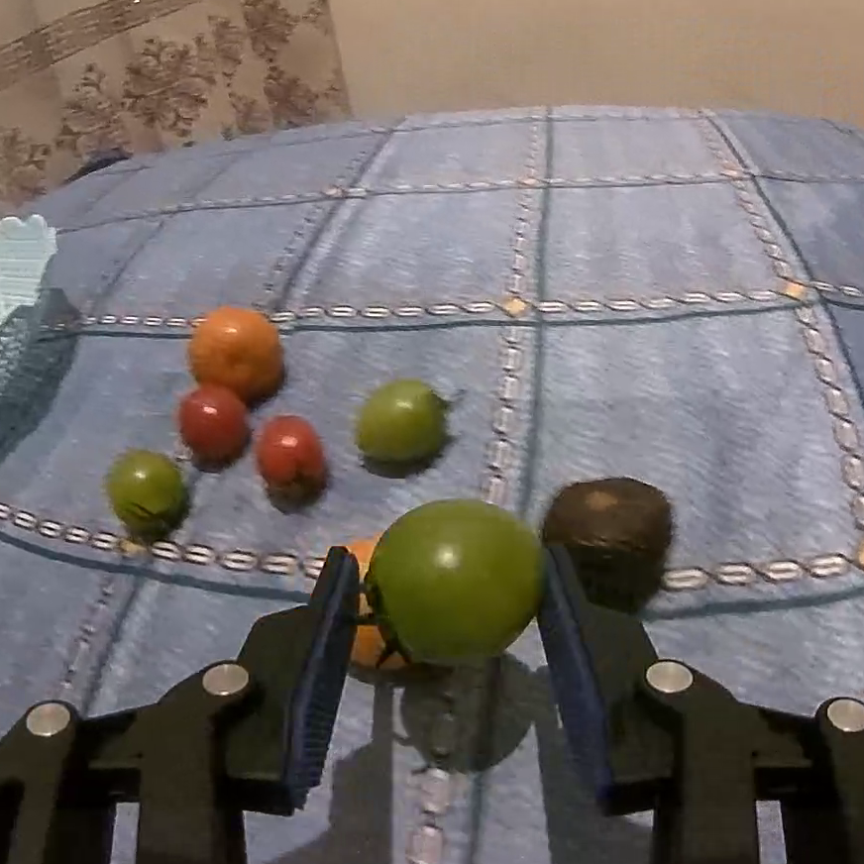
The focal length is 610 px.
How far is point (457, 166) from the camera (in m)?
0.384
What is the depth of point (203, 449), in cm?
21.7
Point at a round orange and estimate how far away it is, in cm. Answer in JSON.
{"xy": [235, 350], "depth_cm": 23.0}
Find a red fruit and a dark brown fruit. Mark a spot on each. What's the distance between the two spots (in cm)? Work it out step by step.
Red fruit: at (213, 417), depth: about 21.5 cm
Dark brown fruit: at (614, 524), depth: about 15.8 cm
Gap in the image plane: about 13.5 cm
Depth gap = 21.5 - 15.8 = 5.7 cm
Total distance = sqrt(gap in the image plane^2 + depth gap^2) = sqrt(13.5^2 + 5.7^2) = 14.7 cm
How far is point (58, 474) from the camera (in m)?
0.229
